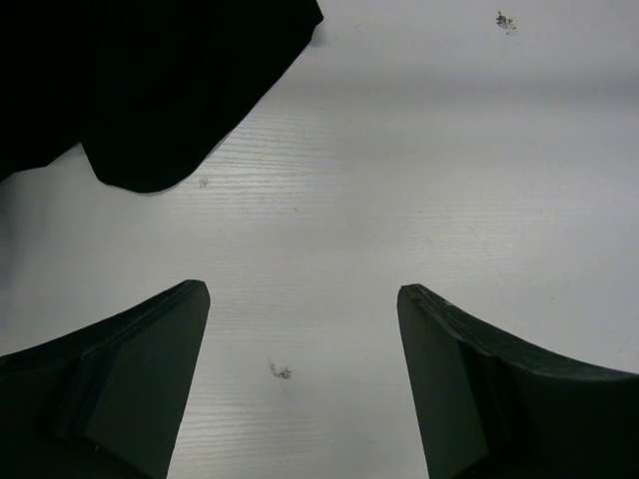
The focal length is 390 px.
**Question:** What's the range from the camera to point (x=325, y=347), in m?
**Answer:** 0.309

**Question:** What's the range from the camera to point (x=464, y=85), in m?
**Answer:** 0.334

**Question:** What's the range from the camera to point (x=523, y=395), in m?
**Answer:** 0.061

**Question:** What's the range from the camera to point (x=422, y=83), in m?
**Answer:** 0.331

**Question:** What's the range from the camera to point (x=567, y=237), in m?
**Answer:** 0.335

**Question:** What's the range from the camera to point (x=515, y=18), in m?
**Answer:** 0.343

